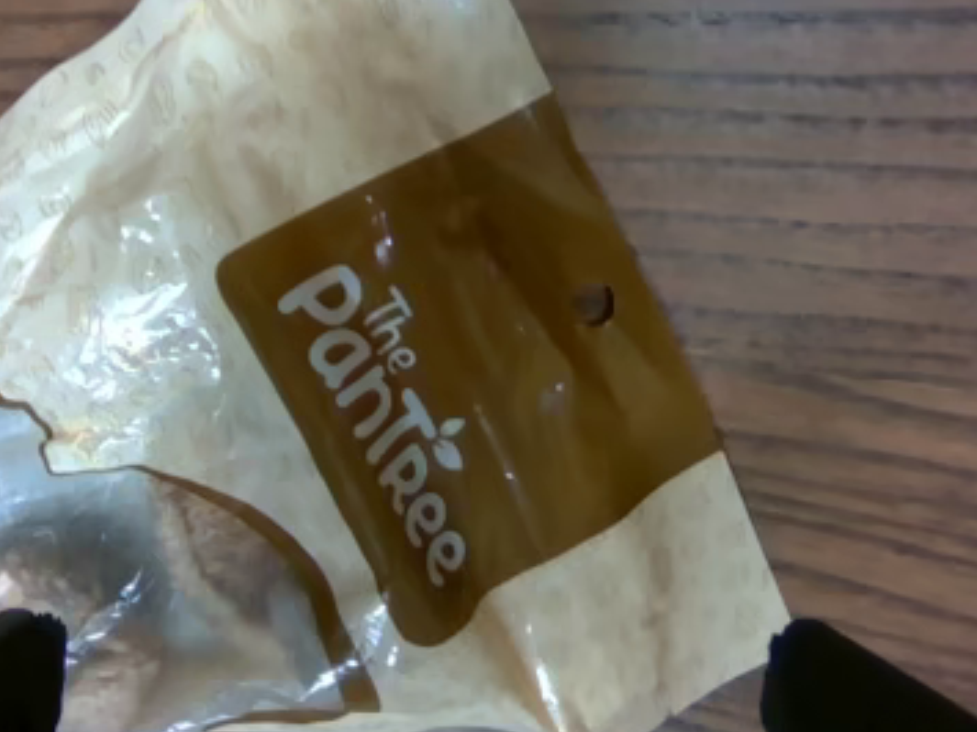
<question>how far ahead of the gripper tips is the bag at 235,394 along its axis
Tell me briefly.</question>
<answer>1.6 inches in the pointing direction.</answer>
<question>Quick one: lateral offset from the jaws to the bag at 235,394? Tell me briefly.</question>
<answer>1.0 inches left, roughly.</answer>
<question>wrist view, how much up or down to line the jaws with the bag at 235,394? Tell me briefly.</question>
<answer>That's 0.4 inches up, gripper frame.</answer>
